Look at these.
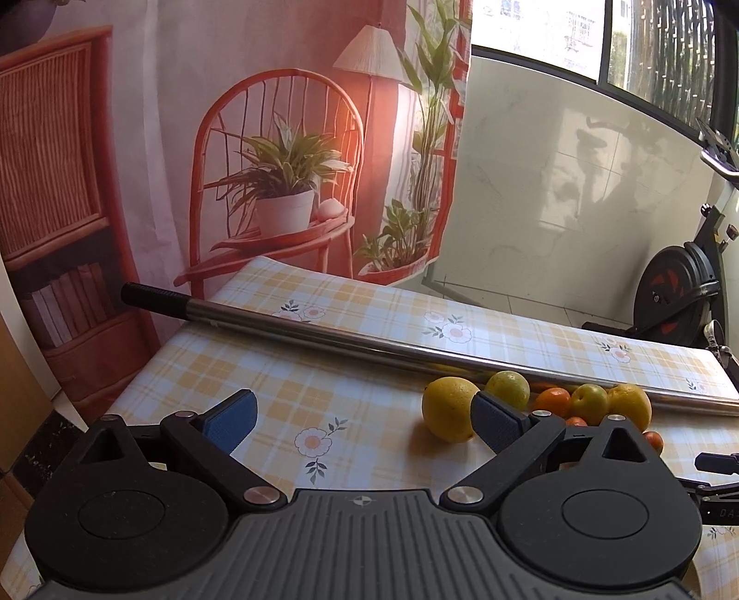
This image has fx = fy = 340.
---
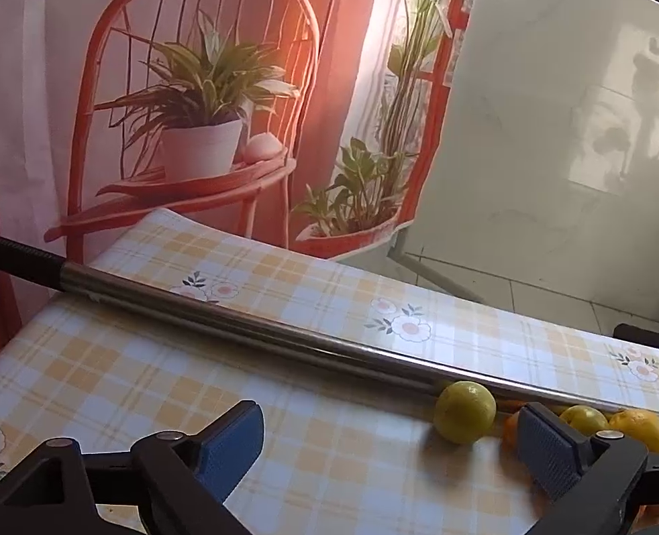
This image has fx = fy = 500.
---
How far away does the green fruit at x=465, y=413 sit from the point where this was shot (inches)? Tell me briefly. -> About 13.2in from the camera.
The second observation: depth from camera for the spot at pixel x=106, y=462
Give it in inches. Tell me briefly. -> 3.7in.
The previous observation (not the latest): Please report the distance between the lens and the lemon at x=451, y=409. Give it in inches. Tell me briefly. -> Around 10.4in.
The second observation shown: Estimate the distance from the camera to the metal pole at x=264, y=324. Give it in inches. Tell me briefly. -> About 15.7in.
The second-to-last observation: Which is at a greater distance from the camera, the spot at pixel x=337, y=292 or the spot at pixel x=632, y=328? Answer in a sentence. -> The spot at pixel x=632, y=328 is further.
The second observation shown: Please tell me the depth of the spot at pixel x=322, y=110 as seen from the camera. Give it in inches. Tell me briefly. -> Around 34.0in.
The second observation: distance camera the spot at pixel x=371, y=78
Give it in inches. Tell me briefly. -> About 36.0in from the camera.
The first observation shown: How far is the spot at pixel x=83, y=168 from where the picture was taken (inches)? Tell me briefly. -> About 12.7in.
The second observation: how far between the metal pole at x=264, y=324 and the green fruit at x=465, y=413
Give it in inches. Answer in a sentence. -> That's roughly 6.7in.
